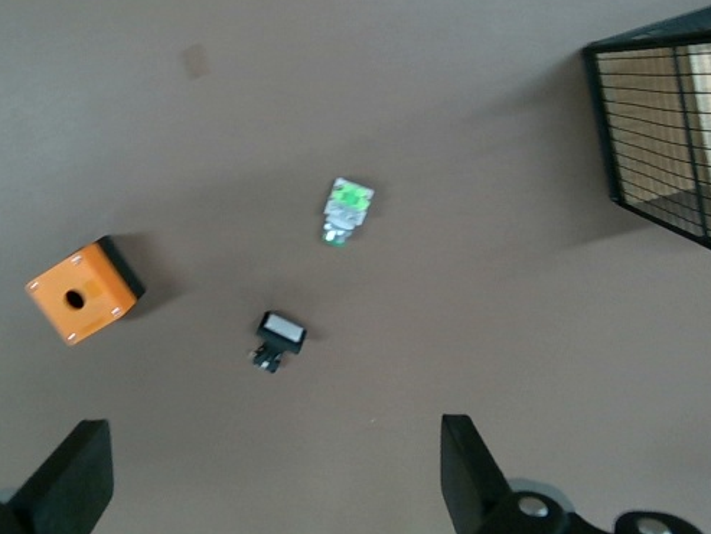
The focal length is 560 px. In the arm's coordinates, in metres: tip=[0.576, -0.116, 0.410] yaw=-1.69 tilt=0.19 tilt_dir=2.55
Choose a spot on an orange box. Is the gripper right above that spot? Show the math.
Orange box: at (81, 290)
Going straight down, the gripper lands at: (340, 173)
Offset right in the picture ≈ -0.254 m
Offset up in the picture ≈ -0.103 m
Picture right, in the arm's axes = (cos(yaw), sin(yaw)) = (cos(-1.69), sin(-1.69)) = (-0.119, -0.993)
Picture up, in the arm's axes = (-sin(yaw), cos(yaw)) = (0.993, -0.119)
Move = offset right × picture right + offset up × picture up = -0.254 × (-0.119, -0.993) + (-0.103) × (0.993, -0.119) = (-0.072, 0.264) m
Goal = tip + move = (0.576, -0.116) + (-0.072, 0.264) = (0.504, 0.148) m
Distance to move = √((-0.072)² + 0.264²) = 0.274 m
Lined up (within 0.02 m)? 0.274 ≥ 0.02, so no
